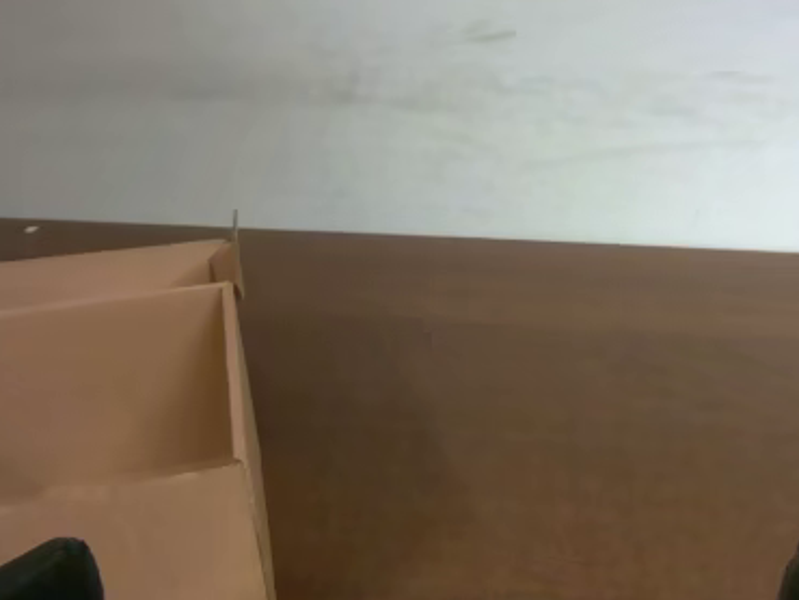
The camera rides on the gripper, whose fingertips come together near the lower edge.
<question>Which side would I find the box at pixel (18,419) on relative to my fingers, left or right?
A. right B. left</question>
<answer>B</answer>
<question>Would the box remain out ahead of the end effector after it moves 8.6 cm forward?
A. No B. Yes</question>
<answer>B</answer>
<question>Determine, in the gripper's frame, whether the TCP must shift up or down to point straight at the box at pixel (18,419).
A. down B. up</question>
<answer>A</answer>
